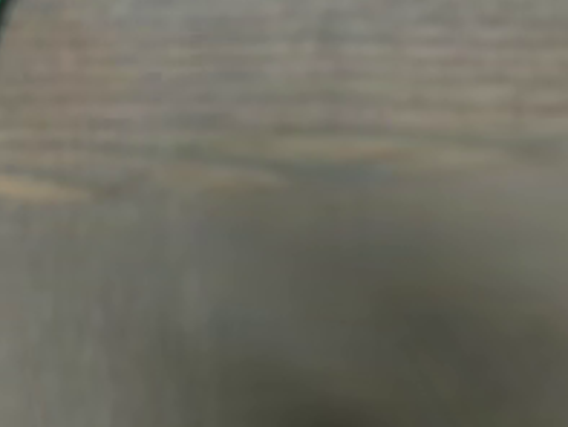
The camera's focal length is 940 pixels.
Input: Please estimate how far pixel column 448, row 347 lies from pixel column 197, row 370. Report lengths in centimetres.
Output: Estimated: 8.6 cm.
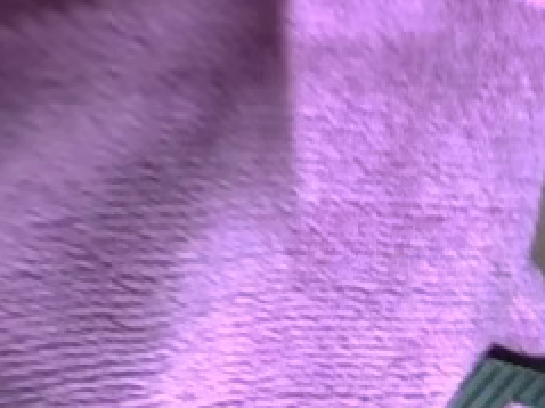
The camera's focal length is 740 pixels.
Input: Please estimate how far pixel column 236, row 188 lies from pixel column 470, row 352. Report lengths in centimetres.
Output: Estimated: 6.9 cm.
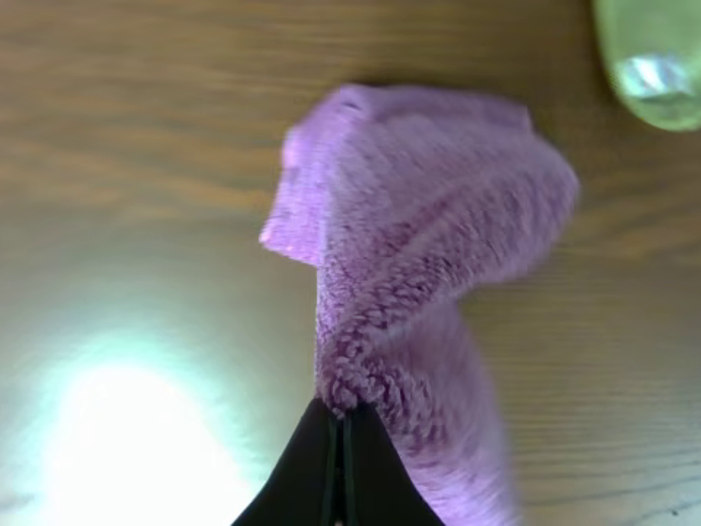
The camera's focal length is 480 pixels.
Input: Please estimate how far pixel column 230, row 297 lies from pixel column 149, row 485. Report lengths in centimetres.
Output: Estimated: 12.8 cm.
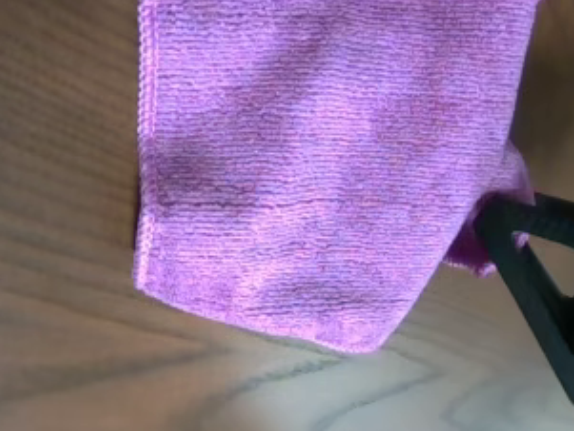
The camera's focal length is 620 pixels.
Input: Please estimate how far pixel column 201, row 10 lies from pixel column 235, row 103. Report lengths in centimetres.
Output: Estimated: 2.9 cm.
